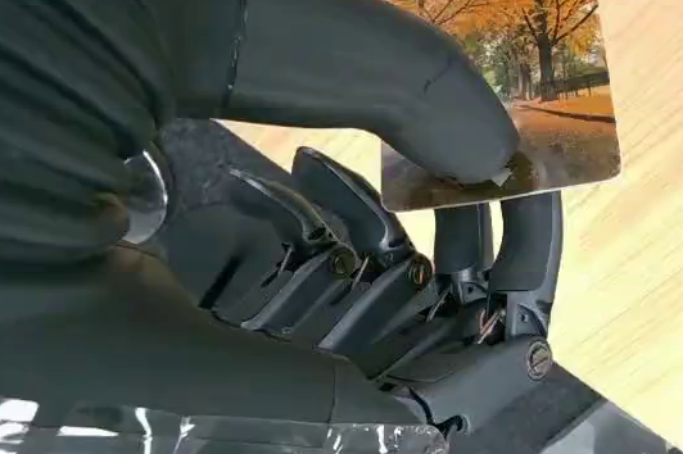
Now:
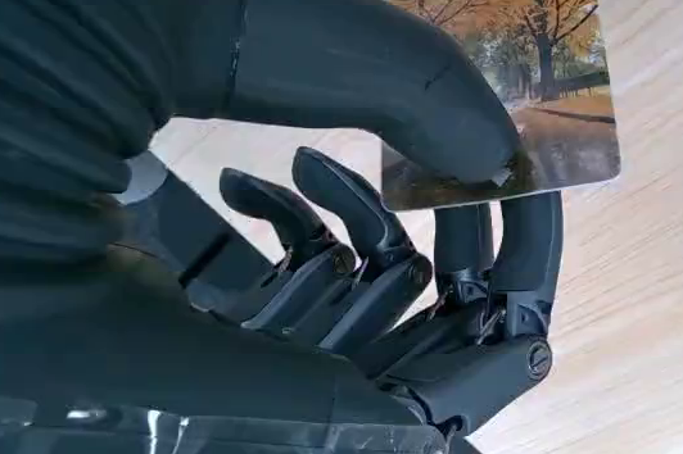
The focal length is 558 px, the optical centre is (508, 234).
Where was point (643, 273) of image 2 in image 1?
[658, 107]
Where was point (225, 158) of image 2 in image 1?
hidden
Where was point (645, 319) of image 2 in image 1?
[668, 159]
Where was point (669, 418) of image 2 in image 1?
out of view
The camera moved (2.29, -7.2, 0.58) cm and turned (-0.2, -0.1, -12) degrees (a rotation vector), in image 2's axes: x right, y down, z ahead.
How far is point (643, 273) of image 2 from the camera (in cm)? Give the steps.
In image 1: (658, 107)
Lens distortion: small
Without the rotation = (658, 107) rotated by (0.2, 0.1, 12) degrees = (683, 139)
Parallax in y = 139 − 273 = -134 px
Pixels from centre = 139 − 234 = -95 px
Depth = (focal length × move down − pixels from centre × move ahead) / parallax = (558 × (-7.2) − (-95) × 0.58) / (-134) = (-4017.6 − (-55.1)) / (-134) = -3962.5 / (-134) = 29.6 cm
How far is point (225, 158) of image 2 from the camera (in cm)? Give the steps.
In image 1: hidden, so can't triangulate
Estimated depth ≈ 27.5 cm
